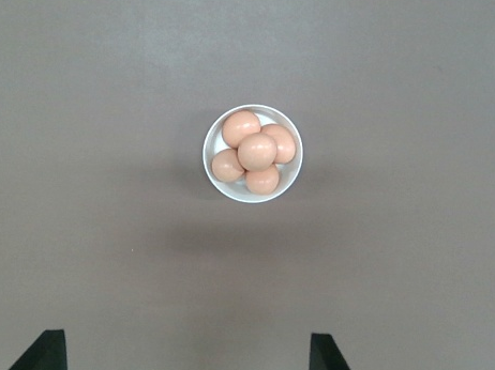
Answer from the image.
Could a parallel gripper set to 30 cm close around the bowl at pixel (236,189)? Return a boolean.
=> true
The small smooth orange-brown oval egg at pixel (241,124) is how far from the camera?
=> 49 cm
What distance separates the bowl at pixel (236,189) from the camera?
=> 51 cm
